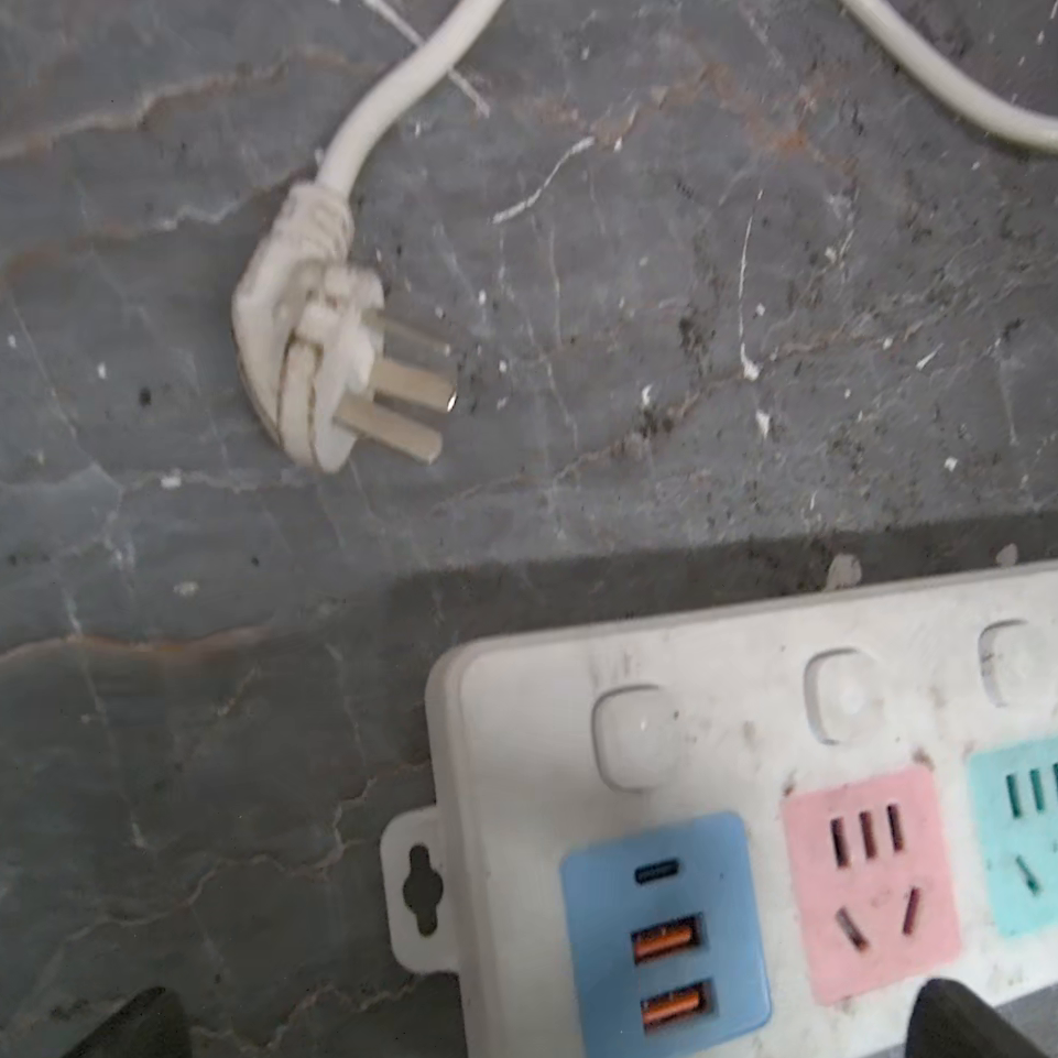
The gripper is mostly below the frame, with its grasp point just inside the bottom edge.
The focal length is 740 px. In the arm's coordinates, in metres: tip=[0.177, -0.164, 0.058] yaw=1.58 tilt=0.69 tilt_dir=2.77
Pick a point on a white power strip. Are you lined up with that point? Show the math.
White power strip: pixel (754, 699)
Going straight down, the gripper lands at: (508, 995)
Error right in the image: about 0.044 m
Error up in the image: about 0.042 m
Image right, in the arm's axes = (cos(yaw), sin(yaw)) = (cos(1.58), sin(1.58)) = (-0.009, 1.000)
Image up, in the arm's axes = (-sin(yaw), cos(yaw)) = (-1.000, -0.009)
Move = error right * image right + error up * image up = 0.044 * (-0.009, 1.000) + 0.042 * (-1.000, -0.009) = (-0.042, 0.044) m
Goal = tip + move = (0.177, -0.164) + (-0.042, 0.044) = (0.135, -0.120) m
Distance to move = sqrt((-0.042)^2 + 0.044^2) = 0.061 m
Lined up (within 0.02 m)? 0.061 >= 0.02, so no
